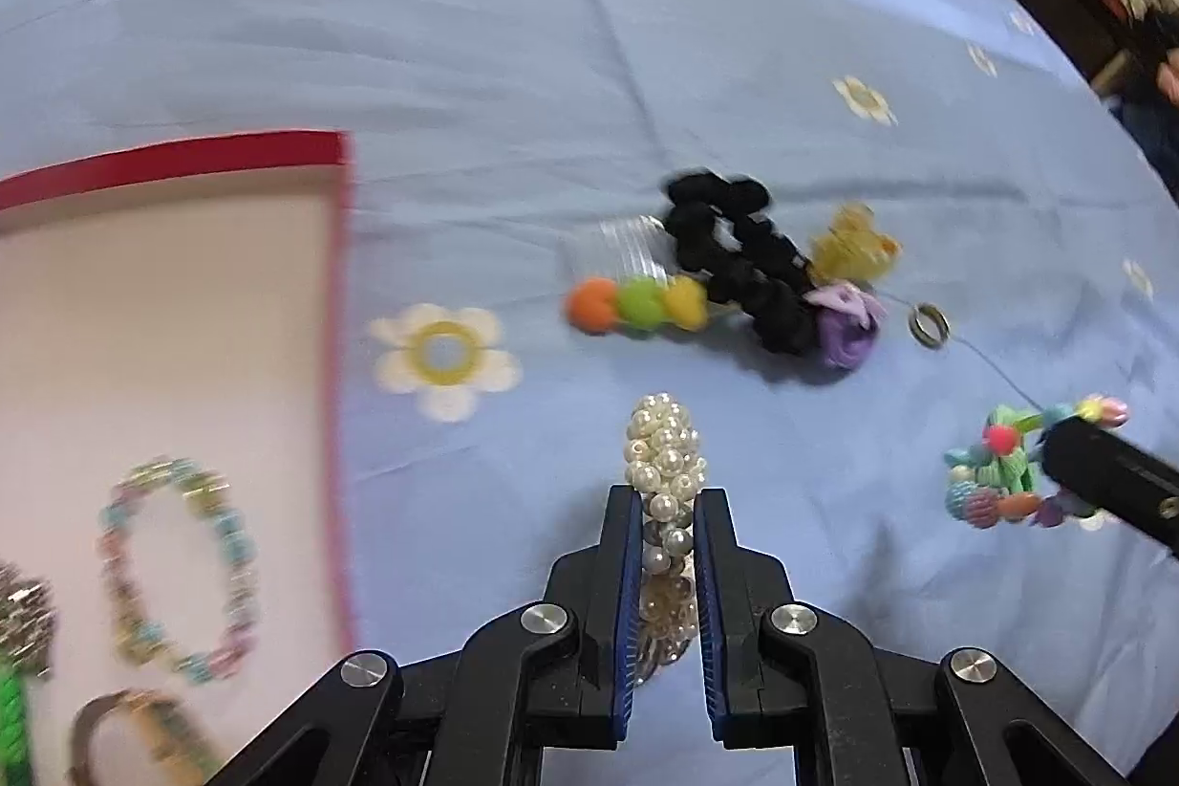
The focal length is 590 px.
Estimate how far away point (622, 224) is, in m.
0.24
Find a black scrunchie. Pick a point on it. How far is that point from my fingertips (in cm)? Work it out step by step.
Where the fingertips would meet: pixel (663, 511), depth ≈ 13.1 cm
Black scrunchie: pixel (768, 281), depth ≈ 21.6 cm
Ahead = object depth - fingertip depth = 21.6 - 13.1 = 8.5 cm
Right of the fingertips ≈ 3.9 cm
Down from the fingertips ≈ -6.3 cm
Straight-line distance = √(ahead² + right² + down²) = √(8.5² + 3.9² + (-6.3)²) = 11.3 cm
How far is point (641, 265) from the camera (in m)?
0.24
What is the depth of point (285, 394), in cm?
16.3
